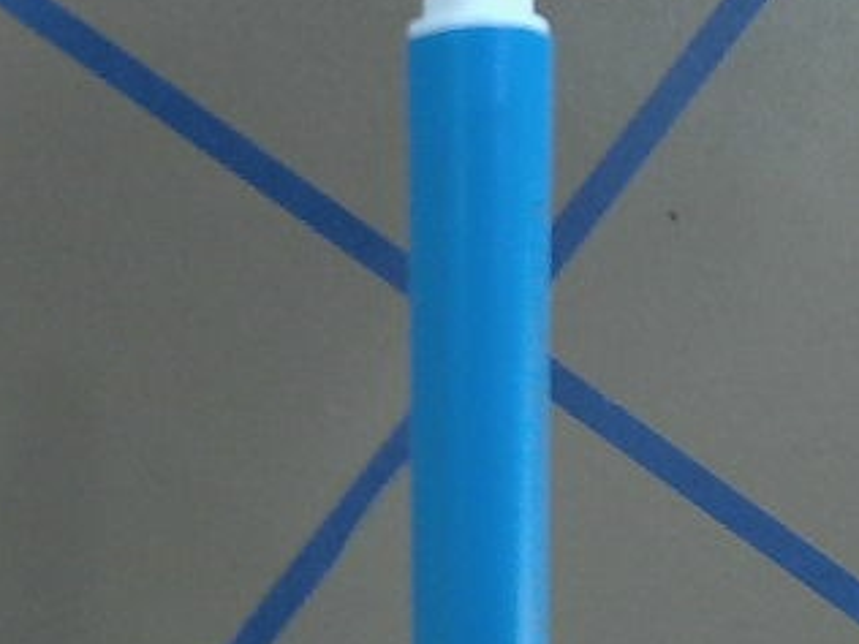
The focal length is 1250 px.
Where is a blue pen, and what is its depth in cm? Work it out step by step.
Position in the image: (479, 39)
Opposite edges: (414, 498), (547, 498)
Apparent size = 547 - 414 = 133 px
True size ≈ 1.4 cm
Distance from the camera = focal length × true size / apparent size = 1250 × 1.4 / 133 = 13.2 cm
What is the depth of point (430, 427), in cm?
13.3
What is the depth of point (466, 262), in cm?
13.0
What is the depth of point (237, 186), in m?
0.35
